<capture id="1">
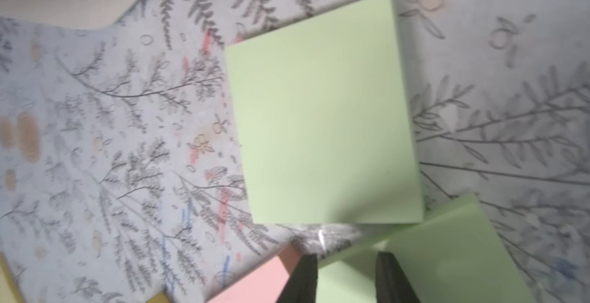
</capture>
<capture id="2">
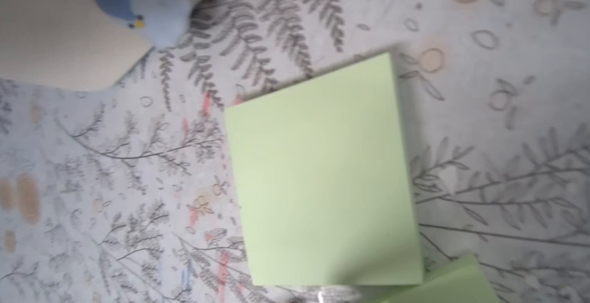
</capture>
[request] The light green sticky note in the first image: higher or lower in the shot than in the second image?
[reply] higher
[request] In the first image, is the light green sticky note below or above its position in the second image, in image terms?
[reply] above
